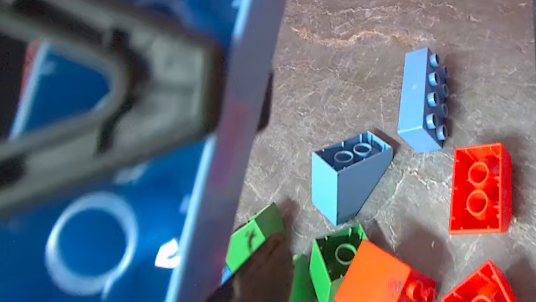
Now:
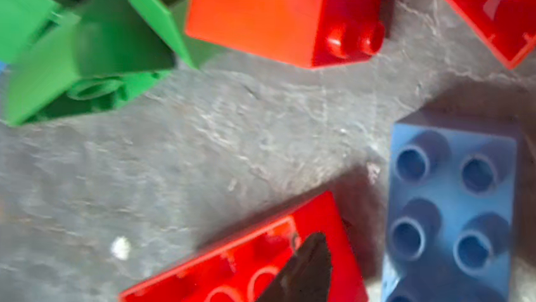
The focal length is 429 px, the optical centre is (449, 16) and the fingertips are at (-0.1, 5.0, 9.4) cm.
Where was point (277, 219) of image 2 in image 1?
out of view
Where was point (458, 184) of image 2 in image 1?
out of view
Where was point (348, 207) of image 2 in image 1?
out of view
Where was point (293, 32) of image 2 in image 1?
out of view
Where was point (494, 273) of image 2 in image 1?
out of view
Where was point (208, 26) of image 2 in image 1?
[344, 298]
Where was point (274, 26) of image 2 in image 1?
out of view
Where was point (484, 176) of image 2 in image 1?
out of view
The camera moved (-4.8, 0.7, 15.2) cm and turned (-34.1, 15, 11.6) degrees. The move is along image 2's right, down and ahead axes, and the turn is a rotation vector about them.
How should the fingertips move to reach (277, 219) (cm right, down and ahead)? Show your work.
In image 1: out of view, so can't triangulate
Depth ≈ 11.2 cm
Right of the camera ≈ -4.5 cm
Down from the camera ≈ 5.0 cm
From the fingertips = (right, down, depth) - fingertips = (-4.5, 5.0, 11.2) - (-0.1, 5.0, 9.4) = (-4.4, 0.0, 1.8) cm
Is that point where the fingertips would close? no
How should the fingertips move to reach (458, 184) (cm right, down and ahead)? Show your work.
In image 1: out of view, so can't triangulate
Depth ≈ 10.2 cm
Right of the camera ≈ 0.2 cm
Down from the camera ≈ 3.8 cm
From the fingertips = (right, down, depth) - fingertips = (0.2, 3.8, 10.2) - (-0.1, 5.0, 9.4) = (0.3, -1.2, 0.8) cm
Is that point where the fingertips would close? maybe
